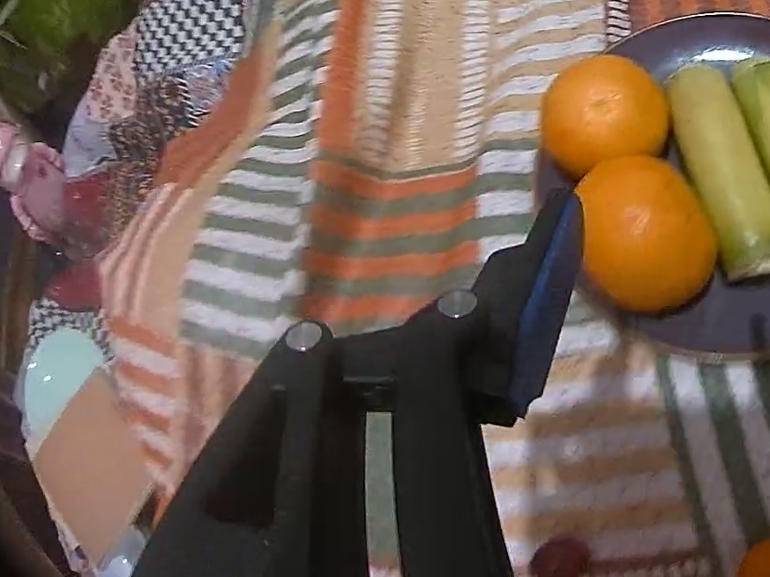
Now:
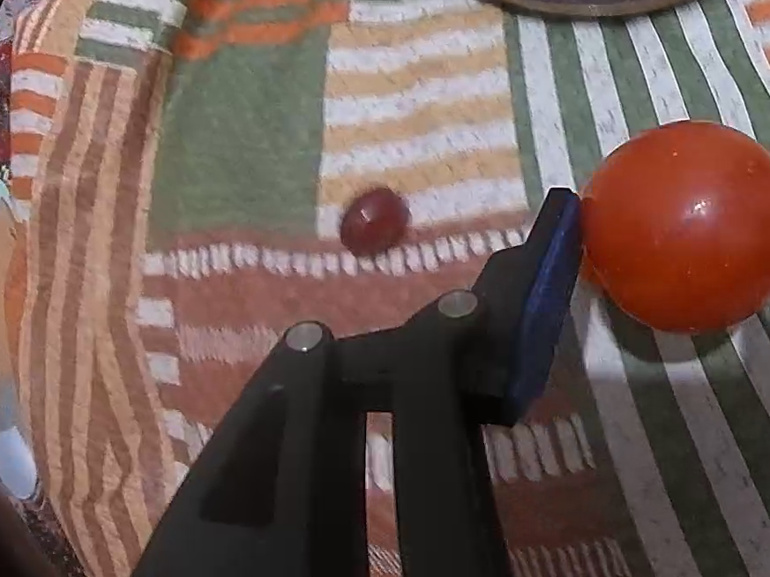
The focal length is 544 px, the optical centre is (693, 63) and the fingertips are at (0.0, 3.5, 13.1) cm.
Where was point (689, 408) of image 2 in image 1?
out of view
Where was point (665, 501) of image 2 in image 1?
out of view
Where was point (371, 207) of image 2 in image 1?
[562, 559]
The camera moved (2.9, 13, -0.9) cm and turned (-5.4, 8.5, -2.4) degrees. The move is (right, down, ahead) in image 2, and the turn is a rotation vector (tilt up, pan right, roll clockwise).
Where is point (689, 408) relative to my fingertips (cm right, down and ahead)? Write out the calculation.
Match in image 1: out of view, so can't triangulate
Estimated depth ≈ 13.9 cm
Right of the camera ≈ -0.1 cm
Down from the camera ≈ 10.4 cm
Offset = (right, down, depth) - fingertips = (-0.1, 10.4, 13.9) - (0.0, 3.5, 13.1) = (-0.1, 6.9, 0.8) cm
Between the fingers? no
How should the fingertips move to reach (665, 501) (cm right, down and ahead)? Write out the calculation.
Match in image 1: out of view, so can't triangulate
Estimated depth ≈ 11.5 cm
Right of the camera ≈ -0.8 cm
Down from the camera ≈ 12.3 cm
Offset = (right, down, depth) - fingertips = (-0.8, 12.3, 11.5) - (0.0, 3.5, 13.1) = (-0.8, 8.8, -1.6) cm
Between the fingers? no
